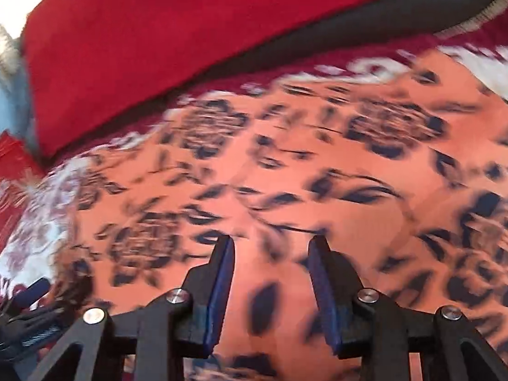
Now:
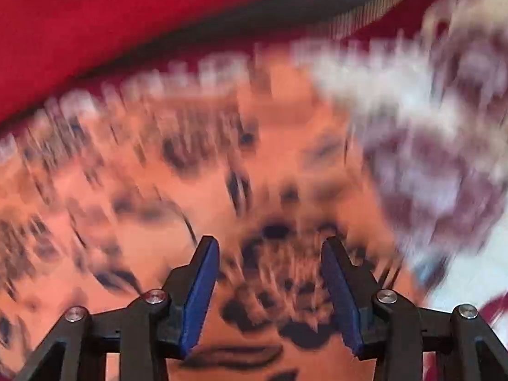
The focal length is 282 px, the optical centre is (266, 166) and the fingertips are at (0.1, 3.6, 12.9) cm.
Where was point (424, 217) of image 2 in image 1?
out of view
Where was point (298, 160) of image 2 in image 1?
[491, 142]
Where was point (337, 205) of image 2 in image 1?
out of view
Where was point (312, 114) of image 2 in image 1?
[486, 101]
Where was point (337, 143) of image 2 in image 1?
out of view
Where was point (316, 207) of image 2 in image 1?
out of view
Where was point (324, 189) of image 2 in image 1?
out of view
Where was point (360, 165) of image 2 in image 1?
out of view
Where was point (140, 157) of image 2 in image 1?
[324, 139]
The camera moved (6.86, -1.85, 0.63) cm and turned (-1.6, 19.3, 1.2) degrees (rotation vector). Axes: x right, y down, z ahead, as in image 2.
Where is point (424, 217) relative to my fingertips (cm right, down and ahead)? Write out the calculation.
Same point in image 1: out of view, so can't triangulate
Depth ≈ 16.5 cm
Right of the camera ≈ 10.6 cm
Down from the camera ≈ 3.4 cm
From the fingertips = (right, down, depth) - fingertips = (10.6, 3.4, 16.5) - (0.1, 3.6, 12.9) = (10.5, -0.2, 3.6) cm
Between the fingers? no
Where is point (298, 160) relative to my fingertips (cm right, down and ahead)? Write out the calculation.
Same point in image 1: (491, 142)
Lens distortion: too large to triangulate
Depth ≈ 16.6 cm
Right of the camera = (x - centre x) · depth / focal length = (298 - 266) · 16.6 / 282 = 1.9 cm
Down from the camera = (y - centre y) · depth / focal length = (160 - 166) · 16.6 / 282 = -0.4 cm
From the fingertips = (right, down, depth) - fingertips = (1.9, -0.4, 16.6) - (0.1, 3.6, 12.9) = (1.8, -4.0, 3.7) cm
Between the fingers? no
